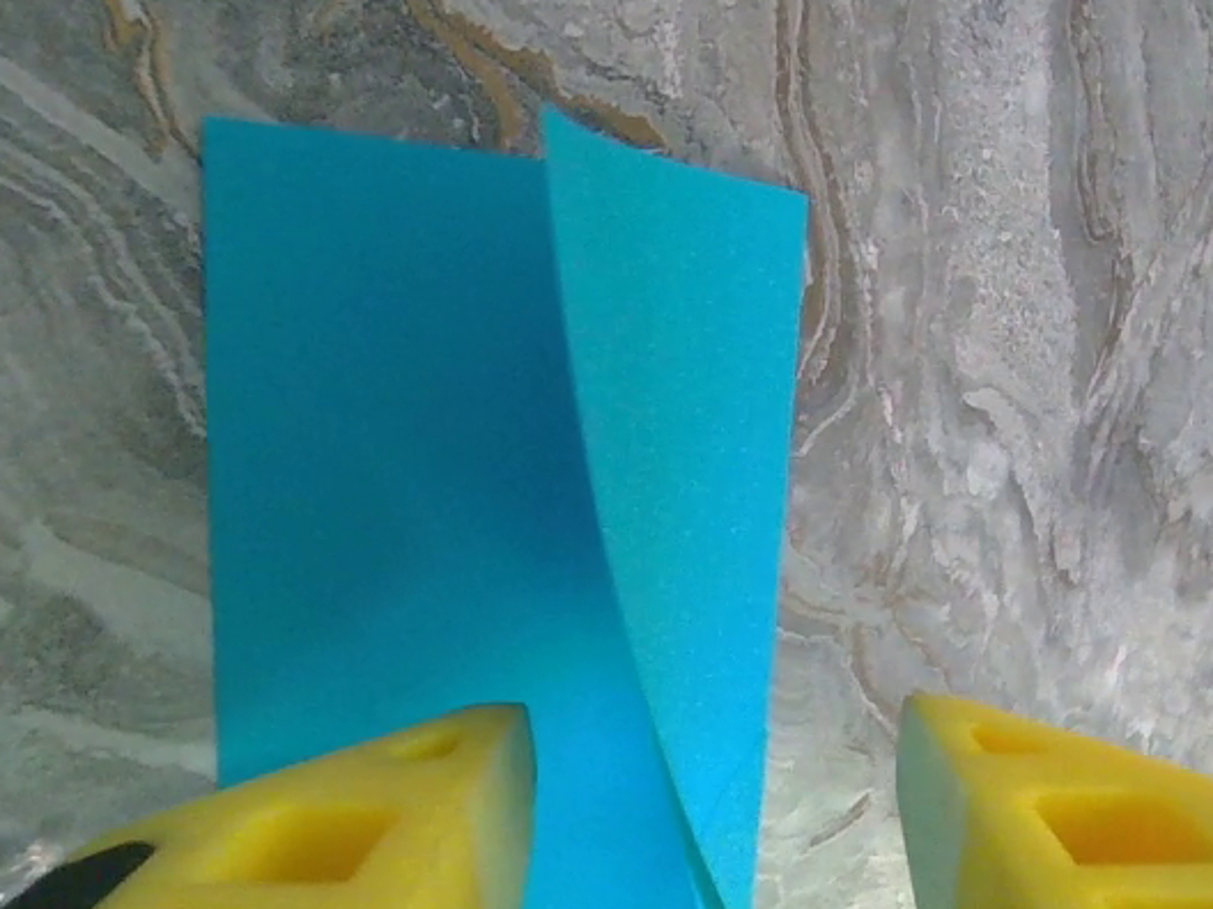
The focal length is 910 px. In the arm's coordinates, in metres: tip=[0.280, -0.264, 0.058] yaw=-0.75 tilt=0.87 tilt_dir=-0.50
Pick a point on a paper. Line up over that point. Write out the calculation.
Paper: at (387, 545)
Spot straight below the gripper: (483, 625)
Error right in the image ≈ -0.012 m
Error up in the image ≈ 0.014 m
Image right, in the arm's axes = (cos(yaw), sin(yaw)) = (cos(-0.75), sin(-0.75)) = (0.732, -0.682)
Image up, in the arm's axes = (-sin(yaw), cos(yaw)) = (0.682, 0.732)
Move = error right × image right + error up × image up = -0.012 × (0.732, -0.682) + 0.014 × (0.682, 0.732) = (0.001, 0.018) m
Target = tip + move = (0.280, -0.264) + (0.001, 0.018) = (0.281, -0.246) m
Length of the move = √(0.001² + 0.018²) = 0.018 m
Lined up already (within 0.02 m)? 0.018 < 0.02, so yes
